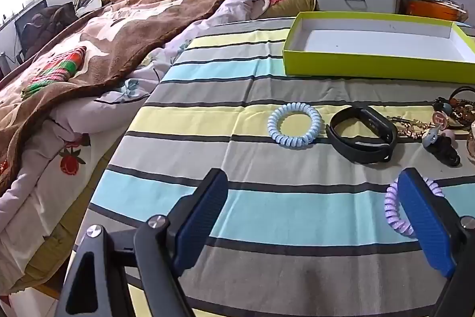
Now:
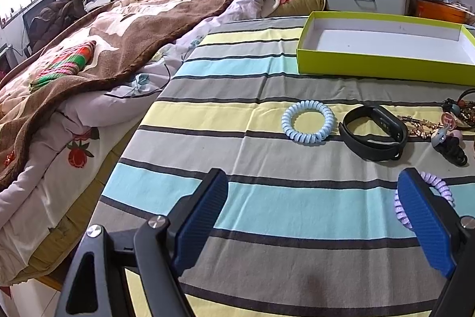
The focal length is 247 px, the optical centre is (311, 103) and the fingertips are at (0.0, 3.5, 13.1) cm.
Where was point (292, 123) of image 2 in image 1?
[278, 126]
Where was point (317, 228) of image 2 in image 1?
[305, 234]
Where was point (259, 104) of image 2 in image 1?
[245, 107]
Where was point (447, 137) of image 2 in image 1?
[439, 137]
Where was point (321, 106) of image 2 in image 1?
[307, 108]
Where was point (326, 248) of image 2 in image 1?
[314, 255]
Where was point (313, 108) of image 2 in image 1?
[299, 111]
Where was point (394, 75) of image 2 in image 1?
[384, 74]
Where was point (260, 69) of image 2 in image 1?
[247, 71]
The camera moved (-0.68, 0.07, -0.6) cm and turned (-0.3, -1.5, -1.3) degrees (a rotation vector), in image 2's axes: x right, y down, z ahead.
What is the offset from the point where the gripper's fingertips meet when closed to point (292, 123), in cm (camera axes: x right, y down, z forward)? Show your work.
Match in image 1: (278, 126)
Lens distortion: small
Corrected for the turn = (278, 126) rotated by (0.3, 1.5, 1.3) degrees = (284, 124)
Shift in x = 284 − 292 = -8 px, too small to triangulate
Depth ≈ 25.0 cm
Right of the camera = (x − centre x) × depth ÷ focal length = (292 − 311) × 25.0 ÷ 247 = -1.9 cm
Down from the camera = (y − centre y) × depth ÷ focal length = (123 − 103) × 25.0 ÷ 247 = 2.0 cm
From the fingertips = (right, down, depth) − fingertips = (-1.9, 2.0, 25.0) − (0.0, 3.5, 13.1) = (-1.9, -1.5, 11.9) cm
Between the fingers? no
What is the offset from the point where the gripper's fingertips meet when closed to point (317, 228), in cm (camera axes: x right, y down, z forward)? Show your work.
Match in image 1: (305, 234)
Lens distortion: too large to triangulate
Depth ≈ 16.5 cm
Right of the camera ≈ 0.4 cm
Down from the camera ≈ 9.1 cm
From the fingertips = (right, down, depth) − fingertips = (0.4, 9.1, 16.5) − (0.0, 3.5, 13.1) = (0.4, 5.6, 3.4) cm
Between the fingers? no
